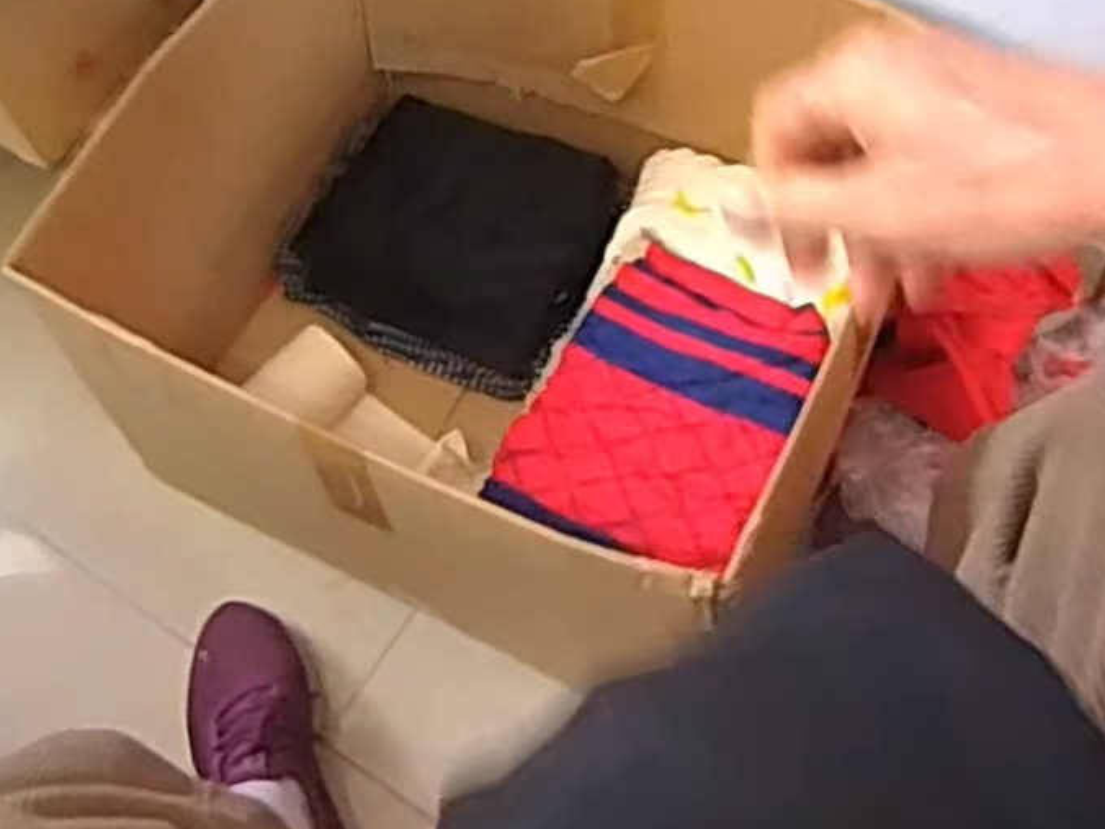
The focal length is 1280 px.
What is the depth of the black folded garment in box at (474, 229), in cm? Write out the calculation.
Endpoints: (322, 185), (586, 300)
Actual size: about 24.3 cm
Size in the image = sqrt((586 - 322)^2 + (300 - 185)^2) = 288 px
Distance from the camera = focal length * actual size / size in the image = 1280 * 24.3 / 288 = 108.0 cm
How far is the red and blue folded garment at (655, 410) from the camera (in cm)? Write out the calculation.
Endpoints: (716, 271), (596, 545)
Actual size: about 21.2 cm
Size in the image = sqrt((716 - 596)^2 + (545 - 271)^2) = 299 px
Distance from the camera = focal length * actual size / size in the image = 1280 * 21.2 / 299 = 90.8 cm
